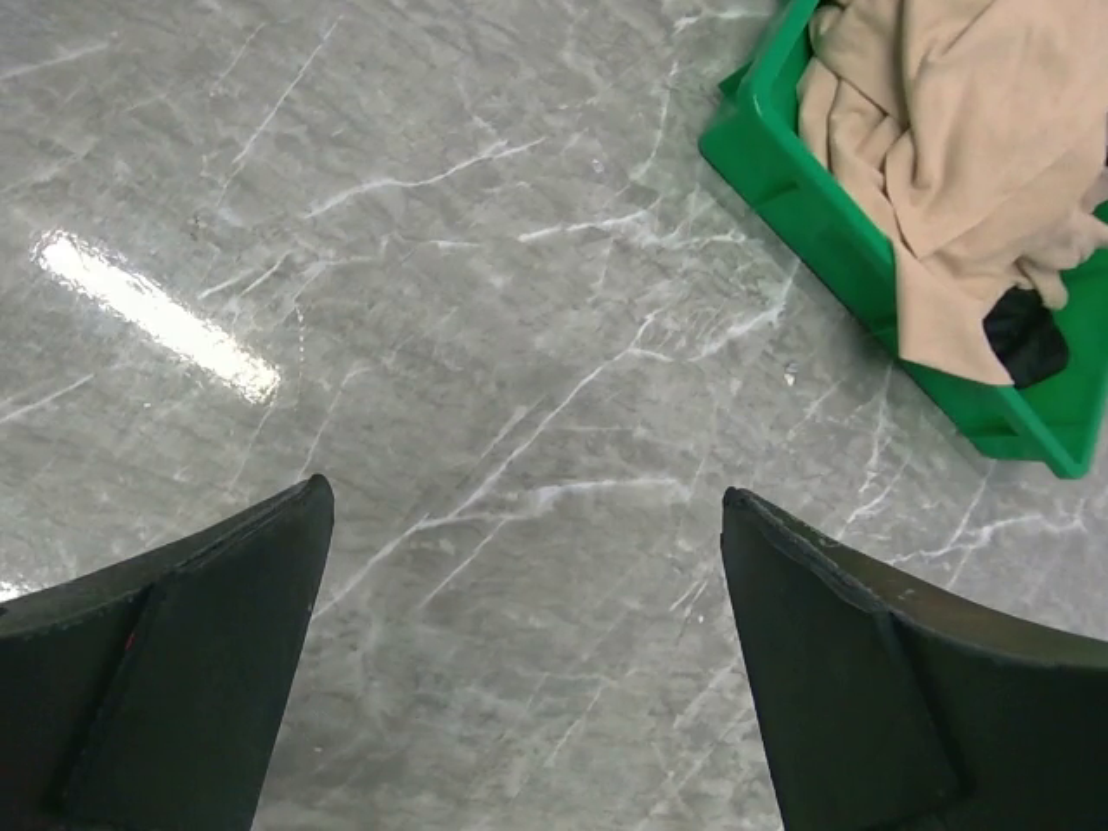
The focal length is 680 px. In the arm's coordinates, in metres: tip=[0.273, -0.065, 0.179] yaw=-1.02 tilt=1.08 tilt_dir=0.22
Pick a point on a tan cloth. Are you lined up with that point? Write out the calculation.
Tan cloth: pixel (953, 113)
Going straight down, the gripper lands at: (343, 493)
Error right in the image ≈ 0.328 m
Error up in the image ≈ 0.229 m
Image right, in the arm's axes = (cos(yaw), sin(yaw)) = (cos(-1.02), sin(-1.02)) = (0.523, -0.852)
Image up, in the arm's axes = (-sin(yaw), cos(yaw)) = (0.852, 0.523)
Move = error right · image right + error up · image up = 0.328 · (0.523, -0.852) + 0.229 · (0.852, 0.523) = (0.367, -0.160) m
Goal = tip + move = (0.273, -0.065) + (0.367, -0.160) = (0.640, -0.225) m
Distance to move = √(0.367² + (-0.160)²) = 0.400 m
Lined up (within 0.02 m)? 0.400 ≥ 0.02, so no
